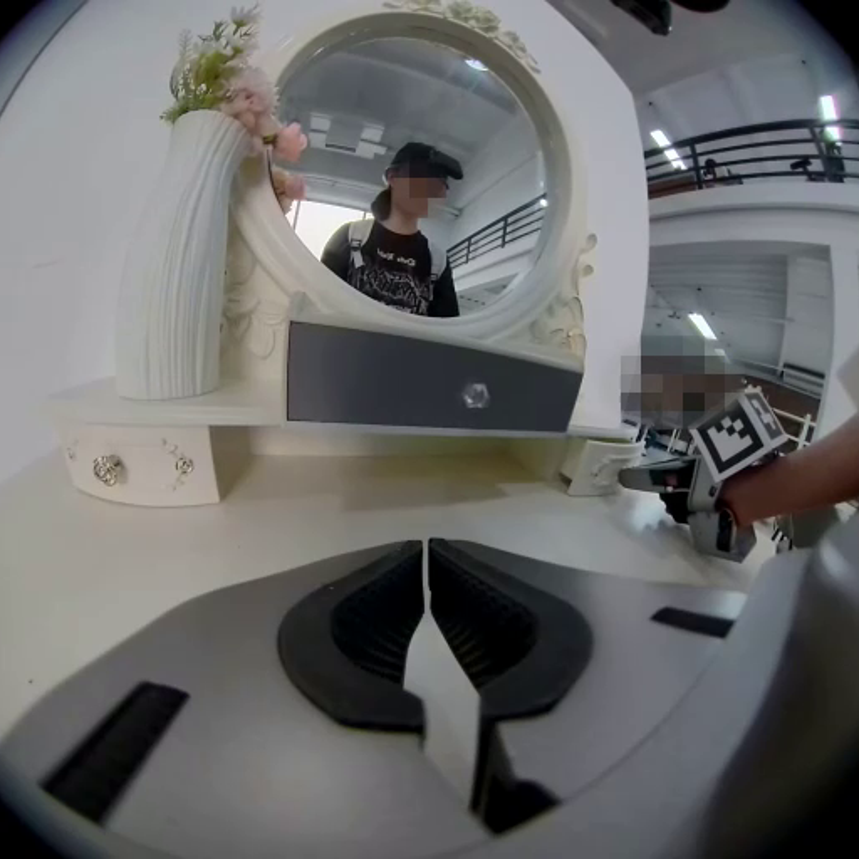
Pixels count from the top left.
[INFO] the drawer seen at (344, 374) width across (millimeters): 56
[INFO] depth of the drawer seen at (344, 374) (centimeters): 14
